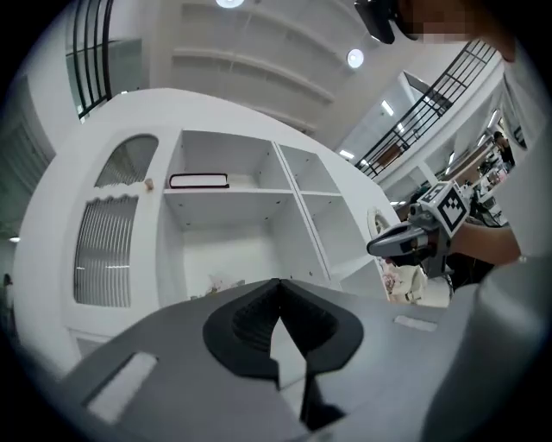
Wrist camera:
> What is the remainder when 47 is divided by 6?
5
> The surface at (242, 147) or the surface at (196, 287), which one's closer? Format: JSON
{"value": "surface at (196, 287)"}
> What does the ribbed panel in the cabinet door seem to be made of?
Ribbed glass or clear plastic
> Does the surface at (267, 211) lie farther from the camera than the surface at (360, 225)? Format: JSON
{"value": false}
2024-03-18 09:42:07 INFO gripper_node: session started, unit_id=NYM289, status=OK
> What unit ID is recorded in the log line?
The unit ID is NYM289.
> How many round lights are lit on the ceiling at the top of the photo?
There are two round ceiling lights.
> Check whether the surface at (347, 177) lies at a greater depth than the spot at (199, 182). Format: JSON
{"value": true}
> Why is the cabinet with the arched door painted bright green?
The cabinet isn't green; it is white.
> Give an estimate of the distance between the surface at (243, 179) and the spot at (199, 182). In mm, please. Format: JSON
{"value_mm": 395}
